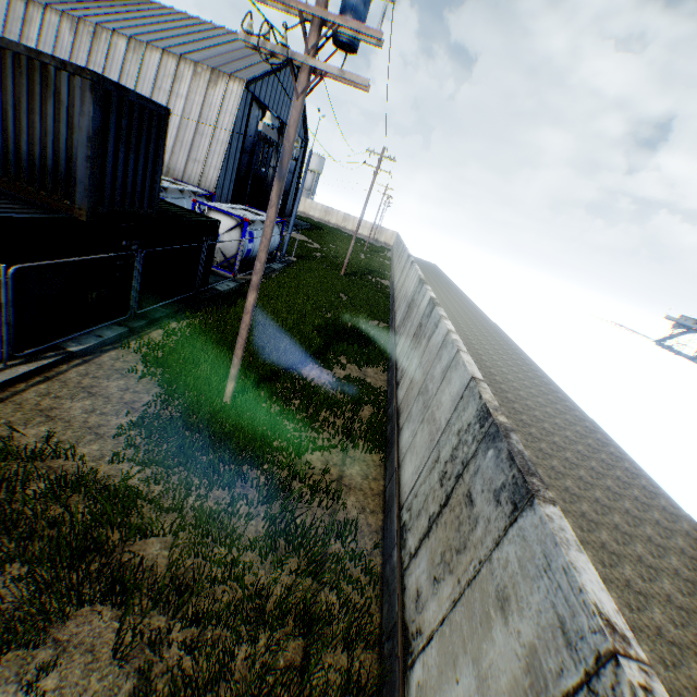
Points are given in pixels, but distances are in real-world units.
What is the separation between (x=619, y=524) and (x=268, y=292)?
15908 millimetres

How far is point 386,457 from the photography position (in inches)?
349

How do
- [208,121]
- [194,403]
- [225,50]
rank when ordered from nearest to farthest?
[194,403]
[208,121]
[225,50]

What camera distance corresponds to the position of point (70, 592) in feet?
13.7

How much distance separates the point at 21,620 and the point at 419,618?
4555 mm

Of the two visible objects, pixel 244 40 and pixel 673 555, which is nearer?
pixel 244 40

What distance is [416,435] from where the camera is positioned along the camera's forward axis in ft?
23.4

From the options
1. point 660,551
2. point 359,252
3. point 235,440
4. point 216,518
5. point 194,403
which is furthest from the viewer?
point 359,252

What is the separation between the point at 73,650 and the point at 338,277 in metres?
24.3

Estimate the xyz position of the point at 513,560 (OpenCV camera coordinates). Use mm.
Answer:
(1420, 1823, 3000)

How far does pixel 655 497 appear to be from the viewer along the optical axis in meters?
12.3

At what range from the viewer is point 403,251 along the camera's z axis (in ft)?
105

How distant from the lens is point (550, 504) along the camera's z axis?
300 cm

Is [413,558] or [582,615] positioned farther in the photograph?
[413,558]

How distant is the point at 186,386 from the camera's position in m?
8.91

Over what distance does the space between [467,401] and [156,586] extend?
5119 mm

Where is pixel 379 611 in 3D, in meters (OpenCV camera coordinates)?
(0.49, 4.19, 5.55)

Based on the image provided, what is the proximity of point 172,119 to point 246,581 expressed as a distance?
35.6m

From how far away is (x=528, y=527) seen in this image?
117 inches

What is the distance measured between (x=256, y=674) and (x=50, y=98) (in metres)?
11.1

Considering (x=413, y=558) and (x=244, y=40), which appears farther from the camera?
(x=244, y=40)

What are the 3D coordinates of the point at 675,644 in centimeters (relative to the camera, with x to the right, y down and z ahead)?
(649, 587, 691)

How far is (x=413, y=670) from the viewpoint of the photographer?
395 centimetres
